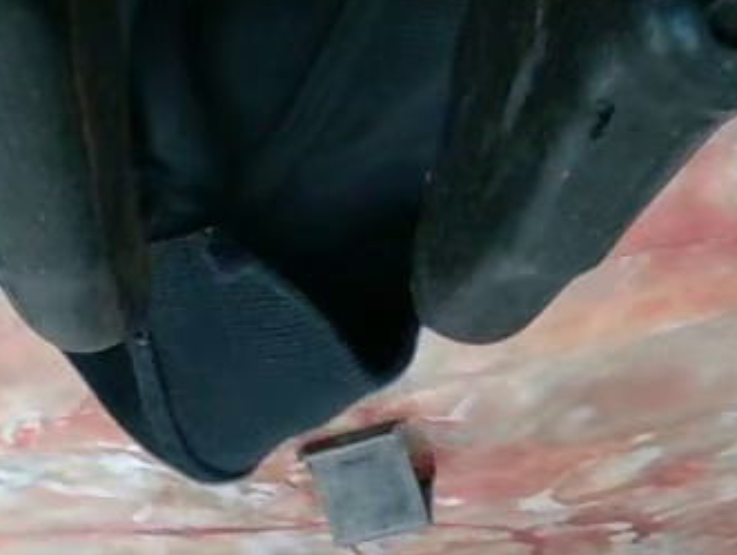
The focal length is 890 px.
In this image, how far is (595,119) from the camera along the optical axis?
0.066 metres

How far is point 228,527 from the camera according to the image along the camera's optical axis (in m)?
0.567

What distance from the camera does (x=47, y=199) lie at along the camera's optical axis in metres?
0.067

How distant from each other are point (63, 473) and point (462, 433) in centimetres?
21.5

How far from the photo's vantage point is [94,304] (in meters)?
0.083

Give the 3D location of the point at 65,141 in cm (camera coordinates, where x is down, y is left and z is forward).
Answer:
(-1.0, 2.2, 6.4)

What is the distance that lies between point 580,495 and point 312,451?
0.220 metres

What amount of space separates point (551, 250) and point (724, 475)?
572 mm

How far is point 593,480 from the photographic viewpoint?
1.861 feet

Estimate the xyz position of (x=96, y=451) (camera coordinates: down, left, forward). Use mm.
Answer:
(88, 139, 434)

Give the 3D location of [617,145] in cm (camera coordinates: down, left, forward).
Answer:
(-0.9, -1.7, 6.6)

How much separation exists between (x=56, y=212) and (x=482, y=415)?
40.4 centimetres

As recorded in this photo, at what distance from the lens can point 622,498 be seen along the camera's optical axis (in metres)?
0.608

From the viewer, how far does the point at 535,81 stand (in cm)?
6.9

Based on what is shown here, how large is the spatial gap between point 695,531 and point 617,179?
0.711 metres

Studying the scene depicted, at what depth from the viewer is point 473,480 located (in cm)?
53.9

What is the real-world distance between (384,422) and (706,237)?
17.8cm

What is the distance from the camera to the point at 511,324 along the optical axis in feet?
0.305
